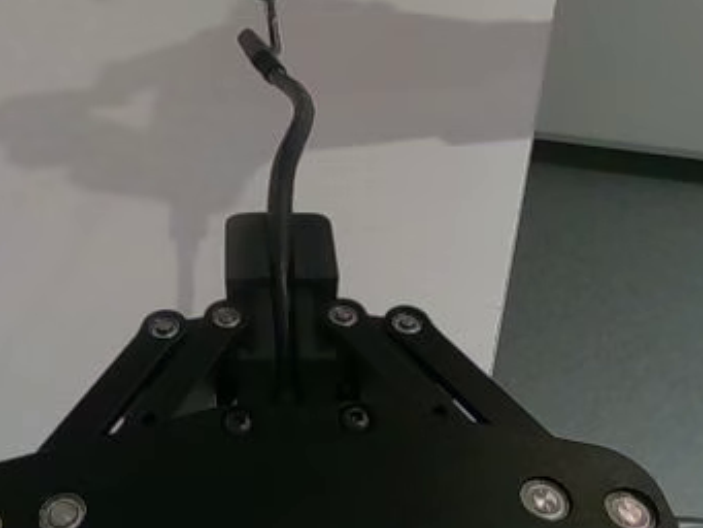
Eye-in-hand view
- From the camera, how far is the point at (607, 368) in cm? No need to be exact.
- about 118 cm
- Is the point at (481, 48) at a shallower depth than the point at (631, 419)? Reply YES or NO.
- YES
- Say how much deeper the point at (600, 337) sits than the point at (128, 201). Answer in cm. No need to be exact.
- about 90 cm
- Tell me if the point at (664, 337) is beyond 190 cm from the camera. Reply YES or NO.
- NO
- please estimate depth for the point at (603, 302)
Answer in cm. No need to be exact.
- about 126 cm
